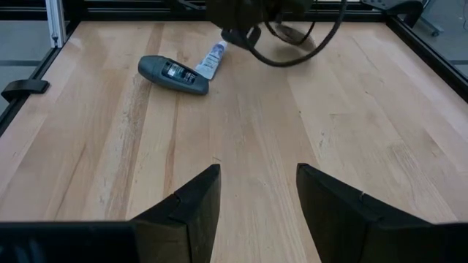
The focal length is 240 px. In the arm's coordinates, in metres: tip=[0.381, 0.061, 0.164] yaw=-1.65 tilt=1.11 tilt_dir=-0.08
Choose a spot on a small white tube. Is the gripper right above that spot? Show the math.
Small white tube: pixel (207, 66)
Spot straight below the gripper: below the image
Error right in the image ≈ -0.059 m
Error up in the image ≈ 0.307 m
Image right, in the arm's axes = (cos(yaw), sin(yaw)) = (cos(-1.65), sin(-1.65)) = (-0.079, -0.997)
Image up, in the arm's axes = (-sin(yaw), cos(yaw)) = (0.997, -0.079)
Move = error right · image right + error up · image up = -0.059 · (-0.079, -0.997) + 0.307 · (0.997, -0.079) = (0.311, 0.035) m
Goal = tip + move = (0.381, 0.061) + (0.311, 0.035) = (0.692, 0.096) m
Distance to move = √(0.311² + 0.035²) = 0.313 m
Lined up (within 0.02 m)? 0.313 ≥ 0.02, so no
